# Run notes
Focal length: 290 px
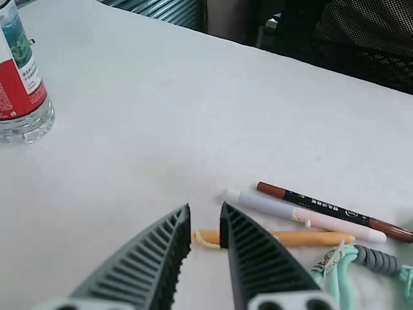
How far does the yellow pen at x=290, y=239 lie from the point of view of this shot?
around 0.237 m
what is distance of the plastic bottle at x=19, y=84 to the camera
around 0.244 m
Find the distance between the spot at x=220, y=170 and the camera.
around 0.286 m
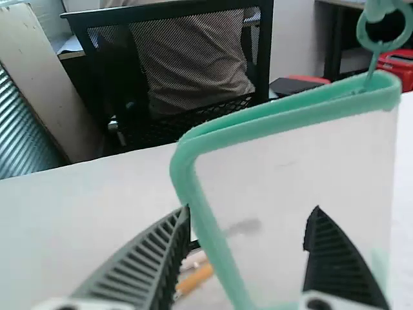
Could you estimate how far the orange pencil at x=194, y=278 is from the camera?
around 0.309 m
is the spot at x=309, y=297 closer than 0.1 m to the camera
yes
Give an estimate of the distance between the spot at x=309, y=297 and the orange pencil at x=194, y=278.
around 0.254 m
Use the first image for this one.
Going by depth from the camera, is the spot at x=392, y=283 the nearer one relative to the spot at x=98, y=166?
yes
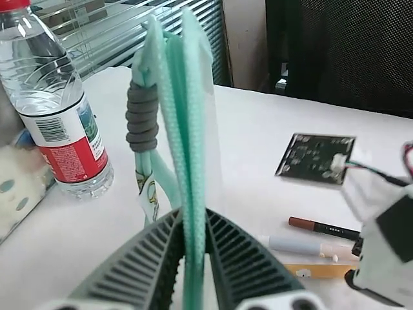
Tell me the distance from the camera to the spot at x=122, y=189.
around 0.360 m
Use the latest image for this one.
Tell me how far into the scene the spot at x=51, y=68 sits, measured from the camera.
around 0.253 m
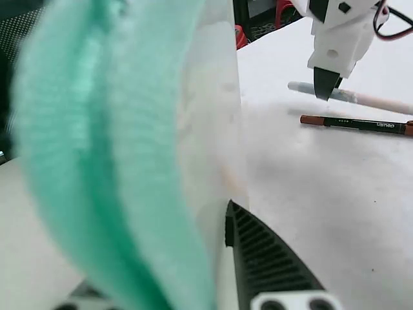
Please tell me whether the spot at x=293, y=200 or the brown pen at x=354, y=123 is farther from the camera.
the brown pen at x=354, y=123
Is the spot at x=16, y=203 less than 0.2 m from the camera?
no
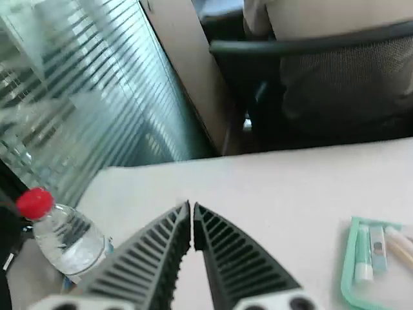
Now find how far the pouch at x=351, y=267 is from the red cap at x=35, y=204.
around 0.380 m
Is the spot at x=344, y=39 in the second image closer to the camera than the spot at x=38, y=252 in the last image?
no
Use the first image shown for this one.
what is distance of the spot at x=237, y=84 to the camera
around 0.385 m
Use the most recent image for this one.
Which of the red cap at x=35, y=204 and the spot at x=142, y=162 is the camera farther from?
the spot at x=142, y=162
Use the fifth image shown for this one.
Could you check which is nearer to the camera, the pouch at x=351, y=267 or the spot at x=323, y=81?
the pouch at x=351, y=267
